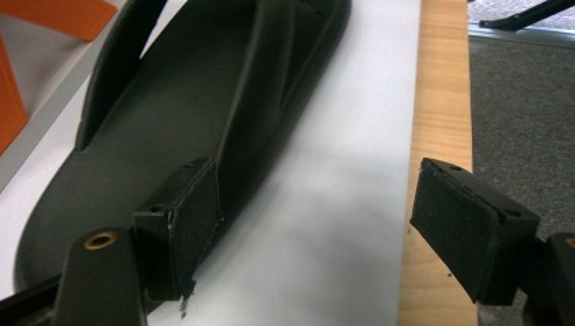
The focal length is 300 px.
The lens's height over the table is 147mm.
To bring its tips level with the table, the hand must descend 44mm.
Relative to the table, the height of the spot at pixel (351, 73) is 0mm.
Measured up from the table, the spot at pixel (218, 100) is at 19mm.
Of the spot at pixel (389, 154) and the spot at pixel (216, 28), the spot at pixel (216, 28) is higher.
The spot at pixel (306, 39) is 25mm above the table.
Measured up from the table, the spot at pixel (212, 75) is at 20mm.
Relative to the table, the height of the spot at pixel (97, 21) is 17mm.
